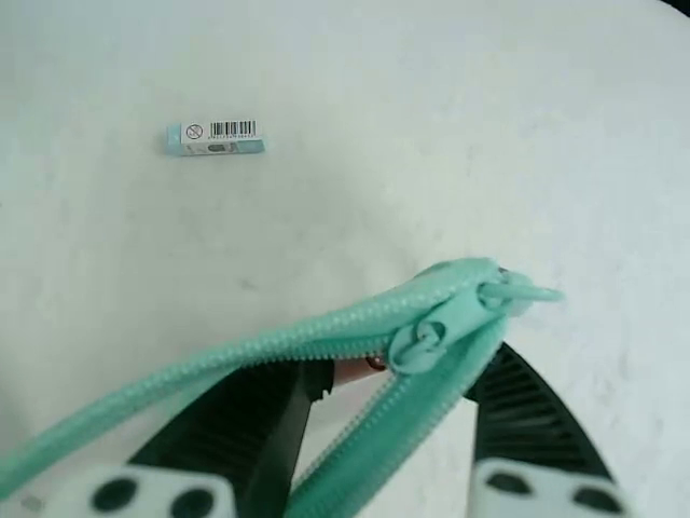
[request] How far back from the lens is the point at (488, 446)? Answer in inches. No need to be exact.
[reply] 3 inches
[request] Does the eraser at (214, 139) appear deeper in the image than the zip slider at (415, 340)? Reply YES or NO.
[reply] YES
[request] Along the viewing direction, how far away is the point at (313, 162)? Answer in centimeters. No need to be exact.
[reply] 29 centimeters
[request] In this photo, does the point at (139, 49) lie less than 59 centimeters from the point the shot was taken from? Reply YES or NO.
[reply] YES
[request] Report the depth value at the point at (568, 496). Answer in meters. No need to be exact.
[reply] 0.07 meters
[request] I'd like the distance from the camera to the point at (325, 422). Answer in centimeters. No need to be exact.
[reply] 28 centimeters
